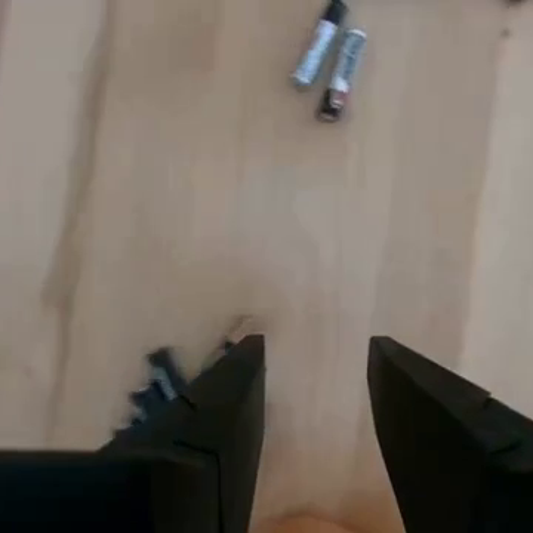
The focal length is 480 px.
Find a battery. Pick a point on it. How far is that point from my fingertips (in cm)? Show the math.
Where the fingertips would meet: pixel (321, 349), depth ≈ 10.9 cm
Battery: pixel (333, 104), depth ≈ 22.4 cm
Ahead = object depth − fingertip depth = 22.4 − 10.9 = 11.5 cm
Right of the fingertips ≈ 1.7 cm
Down from the fingertips ≈ -9.5 cm
Straight-line distance = √(ahead² + right² + down²) = √(11.5² + 1.7² + (-9.5)²) = 15.0 cm
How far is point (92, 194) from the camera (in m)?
0.218
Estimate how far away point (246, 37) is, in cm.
22.6
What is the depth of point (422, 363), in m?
0.087
